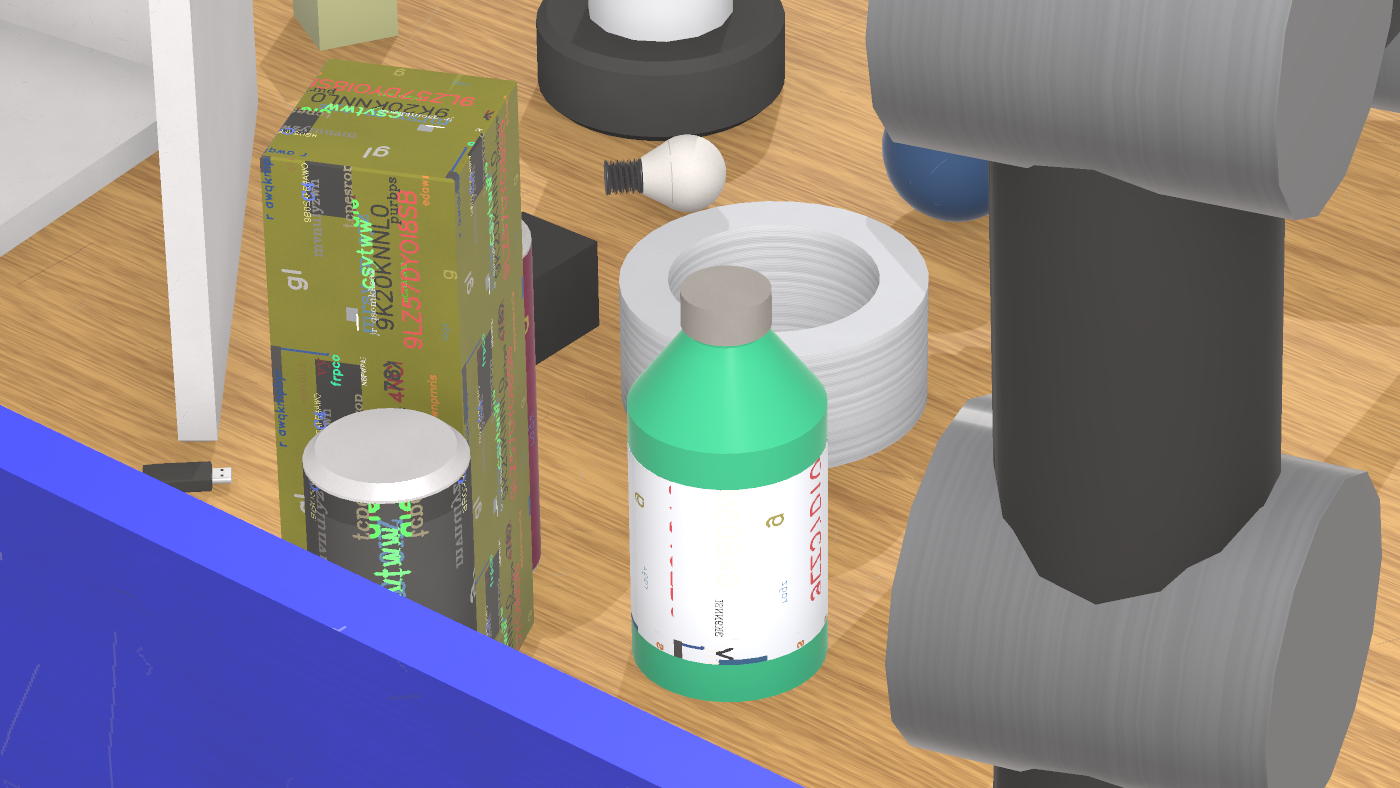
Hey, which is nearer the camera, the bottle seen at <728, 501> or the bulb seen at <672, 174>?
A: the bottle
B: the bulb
A
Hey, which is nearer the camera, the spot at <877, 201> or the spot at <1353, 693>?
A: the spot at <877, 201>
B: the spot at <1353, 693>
B
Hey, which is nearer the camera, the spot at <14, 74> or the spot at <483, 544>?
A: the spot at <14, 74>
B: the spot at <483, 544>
B
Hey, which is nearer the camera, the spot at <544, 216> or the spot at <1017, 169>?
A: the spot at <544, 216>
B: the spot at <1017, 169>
B
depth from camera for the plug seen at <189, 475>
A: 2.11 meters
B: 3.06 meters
A
